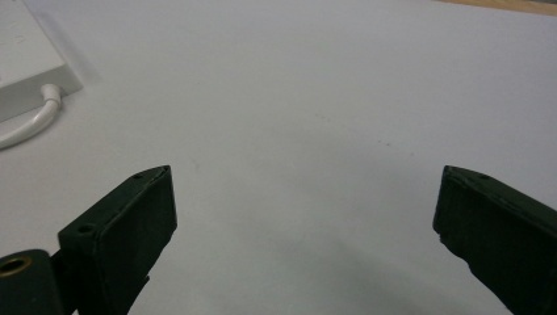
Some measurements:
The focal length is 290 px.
<question>the depth at pixel (271, 189) (mm)?</question>
<answer>155 mm</answer>
<question>How far back from pixel (210, 253) is pixel (340, 137) along the optical axis (mm)?</question>
<answer>45 mm</answer>
<question>Pixel (520, 30) or pixel (149, 292): which one is farther away from the camera?</question>
<answer>Pixel (520, 30)</answer>
<question>Range to pixel (40, 154) (mm)?</question>
<answer>187 mm</answer>
